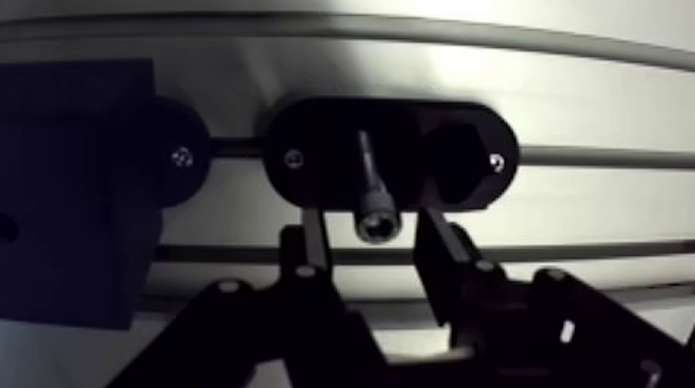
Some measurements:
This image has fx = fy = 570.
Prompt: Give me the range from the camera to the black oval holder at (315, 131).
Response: Its depth is about 21.2 cm.

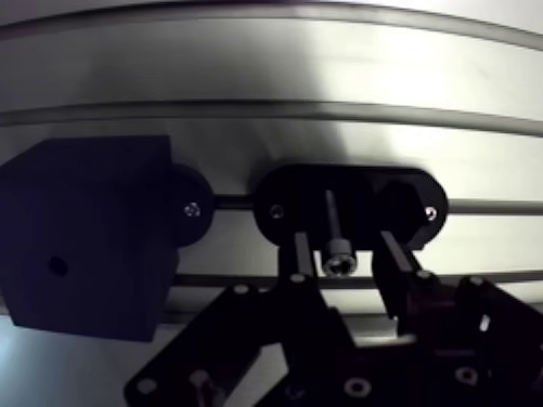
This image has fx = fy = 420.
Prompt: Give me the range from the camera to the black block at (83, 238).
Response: Its depth is about 15.0 cm.

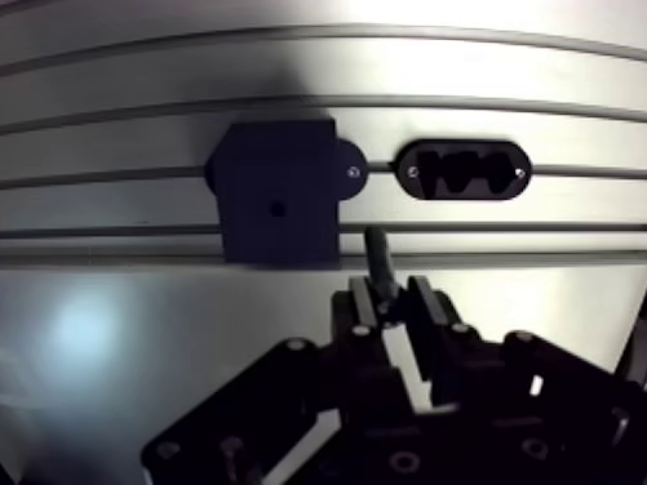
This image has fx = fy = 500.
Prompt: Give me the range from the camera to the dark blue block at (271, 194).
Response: Its depth is about 29.6 cm.

